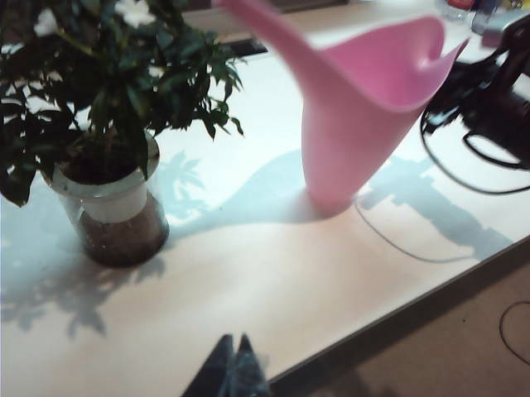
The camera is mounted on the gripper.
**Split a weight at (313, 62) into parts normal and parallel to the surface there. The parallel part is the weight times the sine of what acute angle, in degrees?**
81

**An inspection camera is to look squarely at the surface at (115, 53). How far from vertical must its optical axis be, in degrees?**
8

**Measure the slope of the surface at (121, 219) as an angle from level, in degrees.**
87

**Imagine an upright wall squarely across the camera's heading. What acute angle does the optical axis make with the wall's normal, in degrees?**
51

